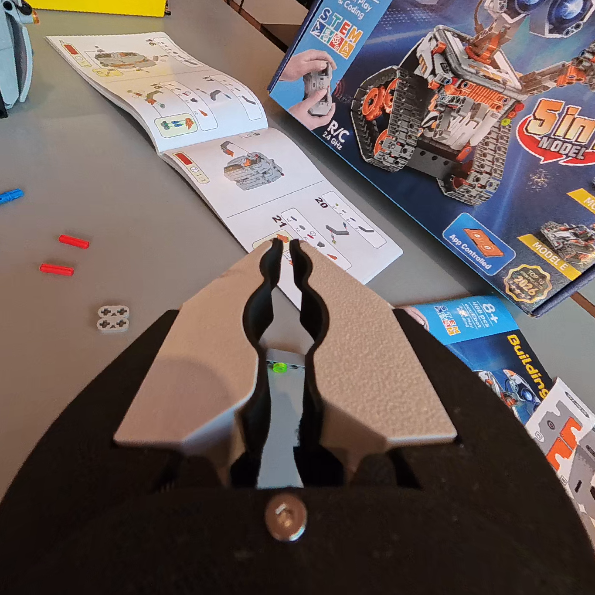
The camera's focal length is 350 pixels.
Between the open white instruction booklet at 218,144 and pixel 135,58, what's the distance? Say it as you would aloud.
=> Fifteen centimetres.
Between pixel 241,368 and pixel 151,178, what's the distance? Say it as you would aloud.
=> Twenty-three centimetres.
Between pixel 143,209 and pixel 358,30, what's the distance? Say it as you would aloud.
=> Twenty-four centimetres.
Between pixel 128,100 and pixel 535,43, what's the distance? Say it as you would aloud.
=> Thirty-one centimetres.
